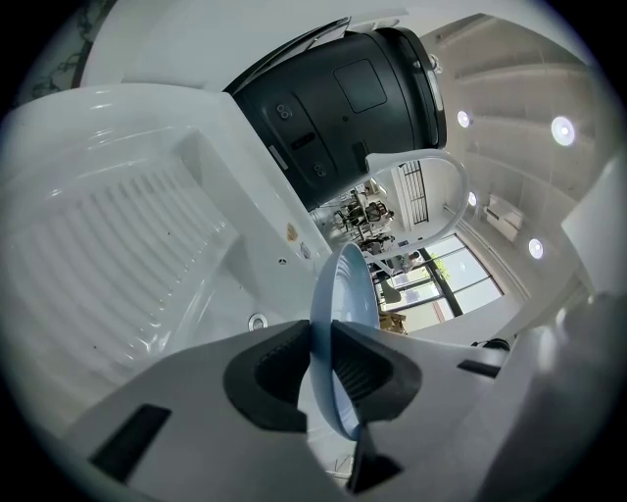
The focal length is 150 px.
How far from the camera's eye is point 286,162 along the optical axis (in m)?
0.482

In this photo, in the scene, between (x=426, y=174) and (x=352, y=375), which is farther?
(x=426, y=174)

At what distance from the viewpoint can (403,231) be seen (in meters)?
6.307

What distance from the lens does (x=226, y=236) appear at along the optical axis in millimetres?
231

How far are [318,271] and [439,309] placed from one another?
18.415 feet

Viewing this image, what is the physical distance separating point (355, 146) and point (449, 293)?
581.3 centimetres

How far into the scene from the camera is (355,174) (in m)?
0.526

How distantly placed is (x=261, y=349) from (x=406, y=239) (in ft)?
23.247

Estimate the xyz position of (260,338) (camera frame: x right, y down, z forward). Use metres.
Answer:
(-0.033, 0.052, 0.074)

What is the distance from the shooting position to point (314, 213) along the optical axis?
7.509 feet

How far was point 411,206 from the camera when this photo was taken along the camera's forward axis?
5754 mm

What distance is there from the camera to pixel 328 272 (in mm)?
117

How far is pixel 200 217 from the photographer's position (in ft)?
0.623

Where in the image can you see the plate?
(342, 294)

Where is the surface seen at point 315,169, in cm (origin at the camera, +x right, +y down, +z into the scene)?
(-0.5, -29.4, 50.6)

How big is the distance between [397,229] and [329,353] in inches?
287.81

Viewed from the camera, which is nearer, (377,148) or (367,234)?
(377,148)

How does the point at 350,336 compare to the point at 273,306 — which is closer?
the point at 350,336
